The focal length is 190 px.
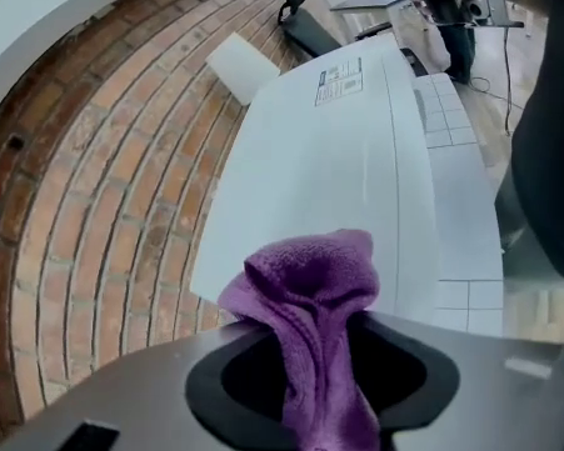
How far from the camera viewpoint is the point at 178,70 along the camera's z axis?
408 millimetres

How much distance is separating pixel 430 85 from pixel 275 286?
67.2cm

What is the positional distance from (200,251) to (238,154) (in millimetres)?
166

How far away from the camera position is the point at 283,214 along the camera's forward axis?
0.201m

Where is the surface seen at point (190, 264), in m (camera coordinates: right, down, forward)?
(-0.228, 0.096, 0.458)

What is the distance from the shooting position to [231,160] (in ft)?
1.022

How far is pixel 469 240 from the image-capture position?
244 millimetres

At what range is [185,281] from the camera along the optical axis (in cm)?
44.4

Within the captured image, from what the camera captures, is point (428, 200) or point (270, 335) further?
point (428, 200)

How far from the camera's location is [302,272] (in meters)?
0.093

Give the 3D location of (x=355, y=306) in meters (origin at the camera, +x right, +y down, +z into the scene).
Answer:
(0.038, 0.044, 0.091)

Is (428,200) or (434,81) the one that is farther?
(434,81)

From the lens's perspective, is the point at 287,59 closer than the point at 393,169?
No

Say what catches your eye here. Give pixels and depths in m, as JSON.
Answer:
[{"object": "cloth", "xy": [318, 311], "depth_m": 0.091}]

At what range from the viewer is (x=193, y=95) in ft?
1.485

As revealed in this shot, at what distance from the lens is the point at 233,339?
0.247 ft

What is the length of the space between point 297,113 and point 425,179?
19.9cm

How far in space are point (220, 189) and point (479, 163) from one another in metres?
0.514
